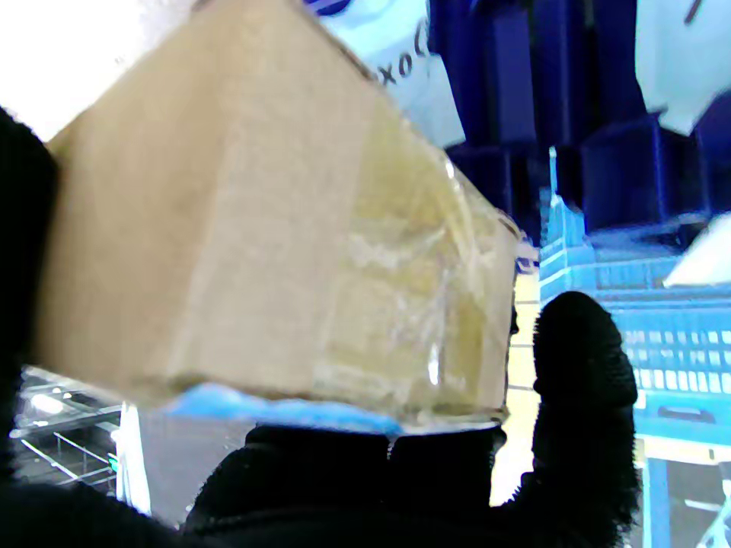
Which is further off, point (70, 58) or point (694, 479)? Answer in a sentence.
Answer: That would be point (694, 479).
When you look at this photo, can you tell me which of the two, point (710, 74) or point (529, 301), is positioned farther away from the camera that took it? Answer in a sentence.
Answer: Point (529, 301) is deeper.
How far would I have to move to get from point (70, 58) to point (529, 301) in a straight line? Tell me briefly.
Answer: Around 0.440 meters.
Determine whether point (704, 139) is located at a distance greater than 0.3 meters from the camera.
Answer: No
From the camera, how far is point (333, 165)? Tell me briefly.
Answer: 0.063 meters.
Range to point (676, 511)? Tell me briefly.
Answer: About 0.346 meters.
